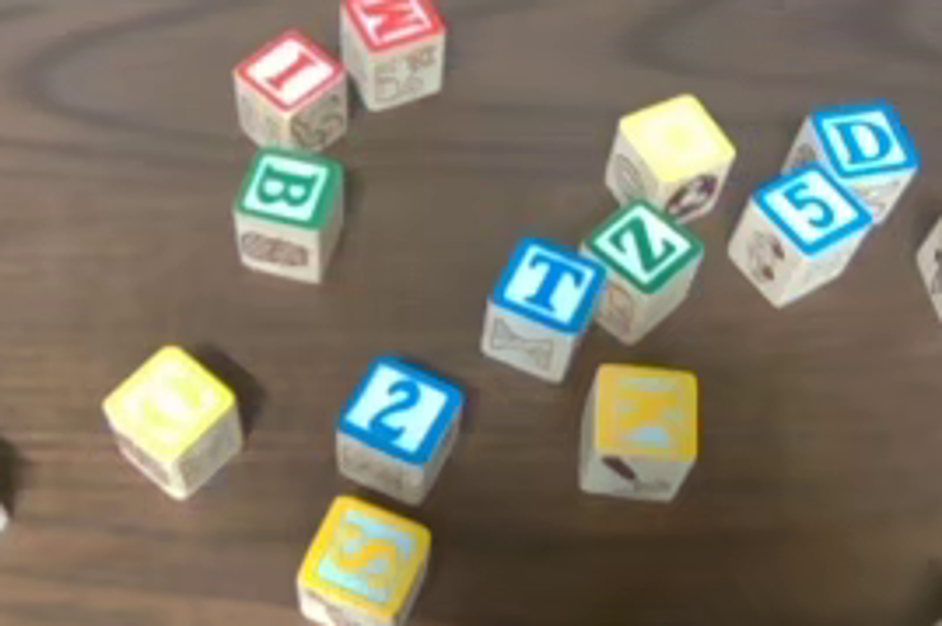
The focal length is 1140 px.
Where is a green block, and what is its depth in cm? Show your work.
Pixel: (292, 180)
Edge pixels: (246, 176), (334, 198)
Span in pixels = sqrt((334 - 246)**2 + (198 - 176)**2) = 91 px
Real span ~ 3.1 cm
Depth = focal length * real span / span in pixels = 1140 * 3.1 / 91 = 38.8 cm
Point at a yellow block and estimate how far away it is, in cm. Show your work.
Pixel: (169, 403)
Edge pixels: (133, 439), (205, 368)
Span in pixels = sqrt((205 - 133)**2 + (439 - 368)**2) = 101 px
Real span ~ 3.1 cm
Depth = focal length * real span / span in pixels = 1140 * 3.1 / 101 = 35.0 cm
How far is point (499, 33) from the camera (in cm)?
45.2
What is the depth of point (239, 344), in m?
0.388
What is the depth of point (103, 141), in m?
0.428
